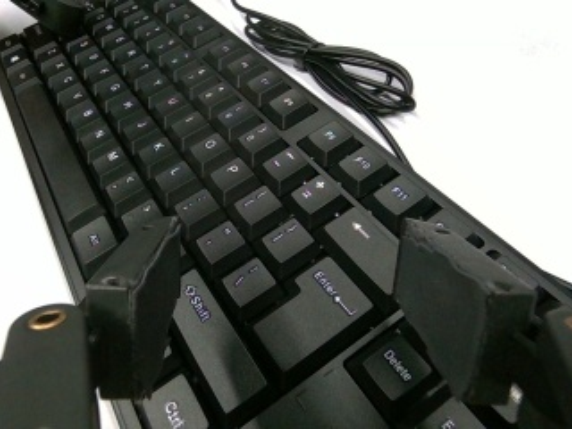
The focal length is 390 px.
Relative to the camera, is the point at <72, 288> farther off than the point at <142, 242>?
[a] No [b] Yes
[b] Yes
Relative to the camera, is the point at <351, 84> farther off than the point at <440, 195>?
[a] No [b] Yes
[b] Yes
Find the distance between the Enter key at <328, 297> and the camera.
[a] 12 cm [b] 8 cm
[a] 12 cm
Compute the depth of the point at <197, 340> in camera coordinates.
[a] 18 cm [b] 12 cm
[b] 12 cm
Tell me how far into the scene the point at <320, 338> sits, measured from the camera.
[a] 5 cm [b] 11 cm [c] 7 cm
[b] 11 cm
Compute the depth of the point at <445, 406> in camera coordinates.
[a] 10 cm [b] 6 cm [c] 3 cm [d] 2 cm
[a] 10 cm
